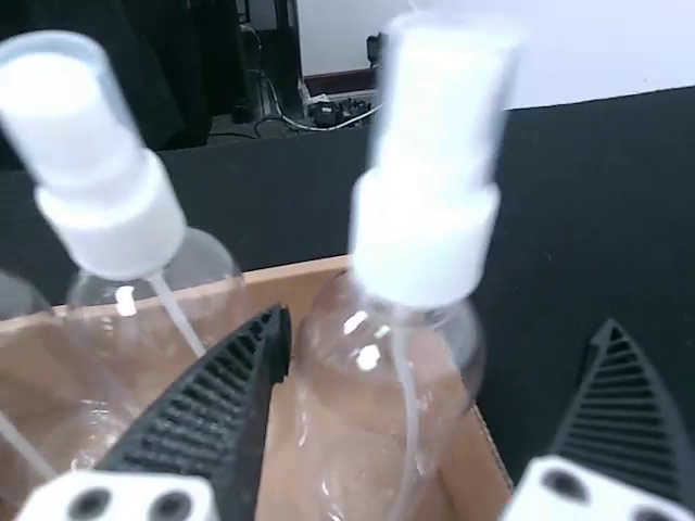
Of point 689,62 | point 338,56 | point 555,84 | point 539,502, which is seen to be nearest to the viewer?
point 539,502

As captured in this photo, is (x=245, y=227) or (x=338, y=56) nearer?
(x=245, y=227)

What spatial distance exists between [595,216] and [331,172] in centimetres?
14.0

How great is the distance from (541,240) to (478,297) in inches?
1.92

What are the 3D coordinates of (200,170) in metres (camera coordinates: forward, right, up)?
(0.282, -0.080, 0.048)

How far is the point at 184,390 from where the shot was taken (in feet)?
0.32

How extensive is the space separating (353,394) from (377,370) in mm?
11

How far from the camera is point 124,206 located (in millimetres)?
89

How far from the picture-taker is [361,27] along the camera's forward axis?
1.56m

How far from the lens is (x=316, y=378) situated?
0.13 meters

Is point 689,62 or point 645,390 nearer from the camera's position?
point 645,390

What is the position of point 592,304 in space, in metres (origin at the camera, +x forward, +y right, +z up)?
(0.215, 0.109, -0.021)

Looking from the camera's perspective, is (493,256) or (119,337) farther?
(493,256)

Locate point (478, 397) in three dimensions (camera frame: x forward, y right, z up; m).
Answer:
(0.189, 0.053, -0.055)

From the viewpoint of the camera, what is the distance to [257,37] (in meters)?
1.64

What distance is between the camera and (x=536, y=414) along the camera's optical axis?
7.26 inches

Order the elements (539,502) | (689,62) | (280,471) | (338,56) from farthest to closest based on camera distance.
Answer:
(338,56), (689,62), (280,471), (539,502)

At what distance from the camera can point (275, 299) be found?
170mm

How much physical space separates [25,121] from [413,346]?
0.08 metres

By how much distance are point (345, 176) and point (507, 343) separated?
0.13m

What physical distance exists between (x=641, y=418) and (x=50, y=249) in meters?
0.25

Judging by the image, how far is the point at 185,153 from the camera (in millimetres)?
292

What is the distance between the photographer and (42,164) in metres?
0.08
